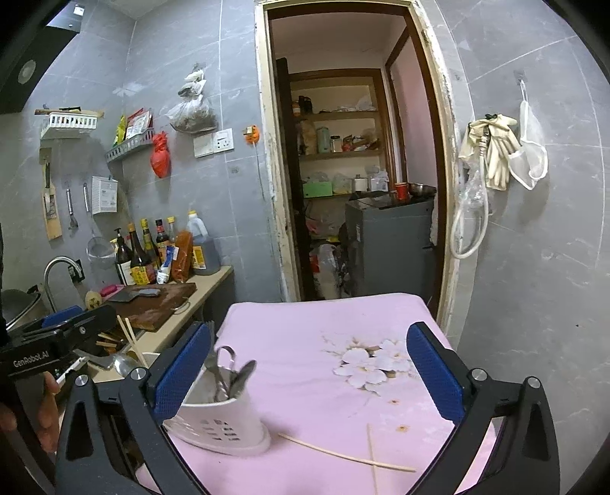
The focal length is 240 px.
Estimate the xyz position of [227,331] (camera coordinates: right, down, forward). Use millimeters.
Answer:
(-184, 172, 501)

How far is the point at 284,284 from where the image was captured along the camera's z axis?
3.144 ft

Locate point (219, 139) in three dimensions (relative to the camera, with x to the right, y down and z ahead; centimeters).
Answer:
(-33.2, -44.7, 76.9)

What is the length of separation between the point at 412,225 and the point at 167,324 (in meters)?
1.226

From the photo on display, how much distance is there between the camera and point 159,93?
70.0 cm

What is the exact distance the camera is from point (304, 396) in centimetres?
32.4

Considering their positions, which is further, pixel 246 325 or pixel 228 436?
pixel 246 325

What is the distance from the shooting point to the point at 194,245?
2.669 feet

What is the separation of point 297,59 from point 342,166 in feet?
3.803

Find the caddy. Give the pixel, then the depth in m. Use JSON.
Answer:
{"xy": [217, 423], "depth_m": 0.196}

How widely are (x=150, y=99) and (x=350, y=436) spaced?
4.349 ft

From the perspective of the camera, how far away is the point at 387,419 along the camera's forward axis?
25.6cm

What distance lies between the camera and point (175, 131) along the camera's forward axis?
76.1cm

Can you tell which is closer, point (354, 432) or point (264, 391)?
point (354, 432)

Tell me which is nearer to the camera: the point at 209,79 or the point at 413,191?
the point at 209,79

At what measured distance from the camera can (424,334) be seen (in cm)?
9.1

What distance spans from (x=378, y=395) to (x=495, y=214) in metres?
0.799

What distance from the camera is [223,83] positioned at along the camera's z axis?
0.693 meters
